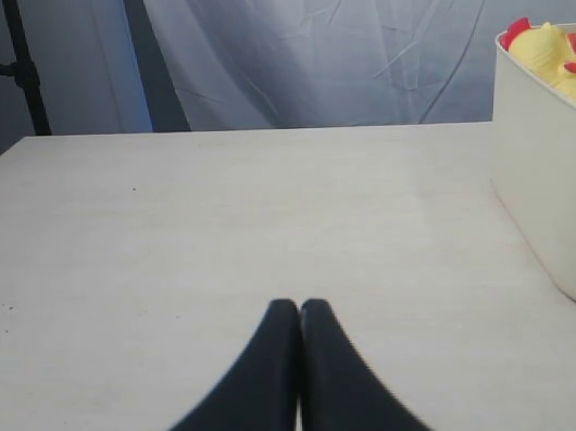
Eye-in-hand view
Query: So how far away from us is point [547, 249] in this picture?
Result: Approximately 409 mm.
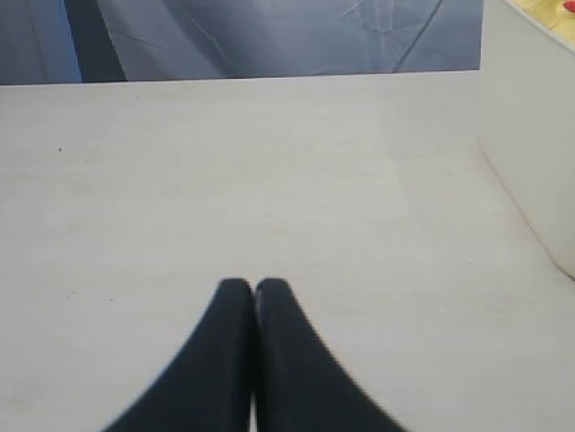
Query: So how far away from us is point [96, 295] in this picture?
Result: Approximately 412 mm.
